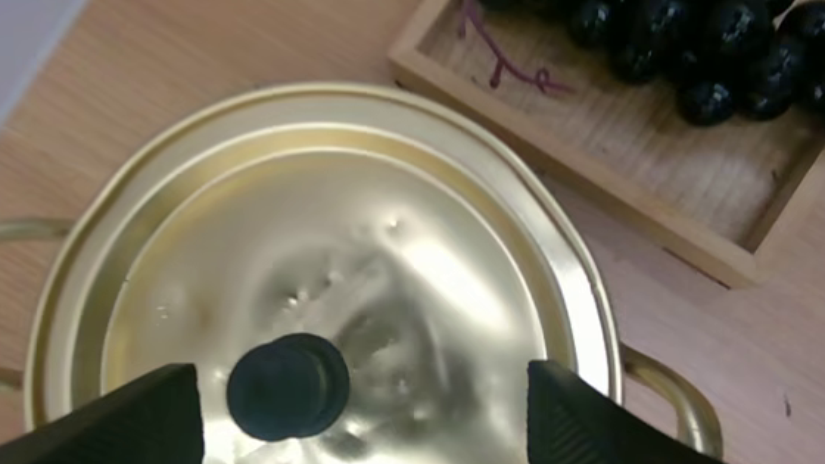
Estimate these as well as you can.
Prompt: The lid knob won't move. To reach it, does the wooden tray at (x=724, y=193) go up or down in the image?
Response: down

Prompt: which direction does the lid knob need to be dragged to reach the wooden tray at (x=724, y=193), right or left?
Response: right

Prompt: Is the wooden tray at (x=724, y=193) positioned nearer to the camera than the lid knob, or farther away from it? Answer with closer or farther.
Response: farther

Prompt: From what you can see, is the lid knob too wide to fit between fingers opened to 0.076 meters? Answer yes or no.
Response: no

